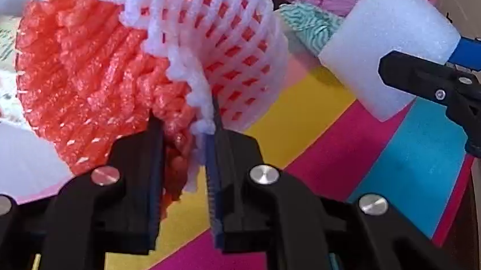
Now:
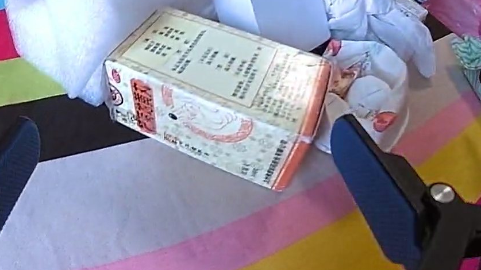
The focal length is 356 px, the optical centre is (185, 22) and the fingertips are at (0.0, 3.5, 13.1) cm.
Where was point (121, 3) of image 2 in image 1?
out of view
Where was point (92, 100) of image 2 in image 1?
out of view
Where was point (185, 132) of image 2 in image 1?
[19, 109]
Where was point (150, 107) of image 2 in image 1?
out of view
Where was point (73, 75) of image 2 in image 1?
out of view
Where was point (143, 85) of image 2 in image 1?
out of view
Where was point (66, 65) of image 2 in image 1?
out of view
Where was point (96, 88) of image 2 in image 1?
out of view
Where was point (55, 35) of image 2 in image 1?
out of view
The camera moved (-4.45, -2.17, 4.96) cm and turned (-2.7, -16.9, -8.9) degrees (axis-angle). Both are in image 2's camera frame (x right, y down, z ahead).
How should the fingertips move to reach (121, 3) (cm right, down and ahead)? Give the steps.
Same point in image 1: out of view, so can't triangulate
Estimated depth ≈ 17.1 cm
Right of the camera = (x − centre x) × depth ÷ focal length = (121 − 185) × 17.1 ÷ 356 = -3.1 cm
Down from the camera = (y − centre y) × depth ÷ focal length = (3 − 22) × 17.1 ÷ 356 = -0.9 cm
Offset = (right, down, depth) − fingertips = (-3.1, -0.9, 17.1) − (0.0, 3.5, 13.1) = (-3.1, -4.4, 4.0) cm
Between the fingers? no
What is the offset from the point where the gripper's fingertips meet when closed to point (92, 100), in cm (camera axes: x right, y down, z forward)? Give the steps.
Same point in image 1: out of view, so can't triangulate
Estimated depth ≈ 19.4 cm
Right of the camera ≈ -5.3 cm
Down from the camera ≈ 4.4 cm
Offset = (right, down, depth) − fingertips = (-5.3, 4.4, 19.4) − (0.0, 3.5, 13.1) = (-5.3, 0.9, 6.3) cm
Between the fingers? no
